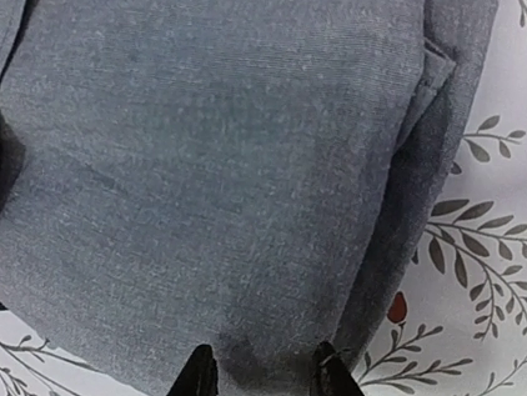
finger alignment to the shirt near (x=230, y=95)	left by 0 inches, up by 2 inches
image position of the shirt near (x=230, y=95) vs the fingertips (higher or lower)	higher
